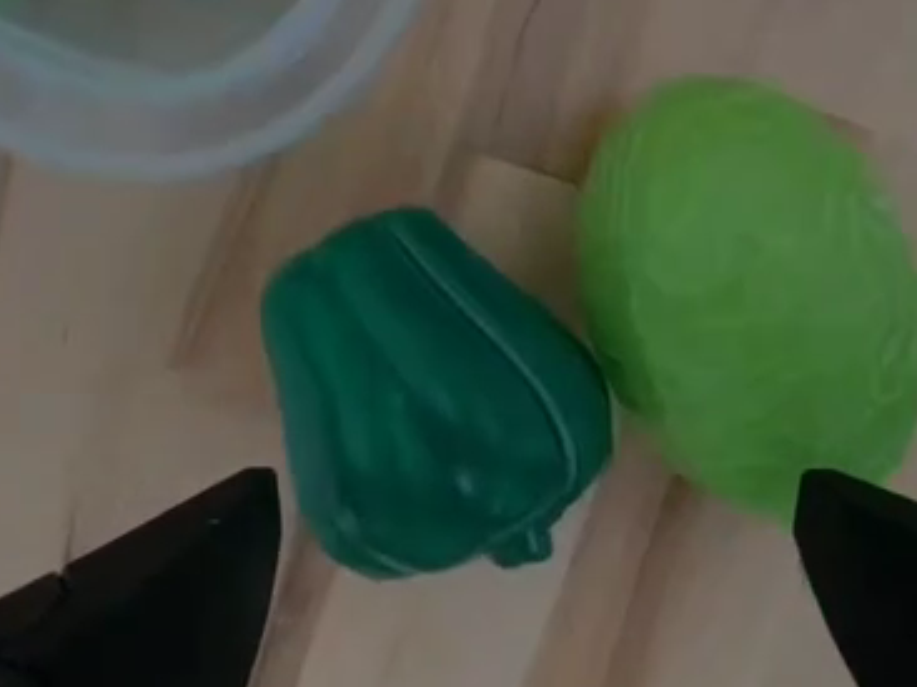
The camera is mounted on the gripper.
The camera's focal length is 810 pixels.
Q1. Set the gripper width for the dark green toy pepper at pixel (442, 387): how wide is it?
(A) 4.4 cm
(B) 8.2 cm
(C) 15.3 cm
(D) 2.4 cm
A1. A

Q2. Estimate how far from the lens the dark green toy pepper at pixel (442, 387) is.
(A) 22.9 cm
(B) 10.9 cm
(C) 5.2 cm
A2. B

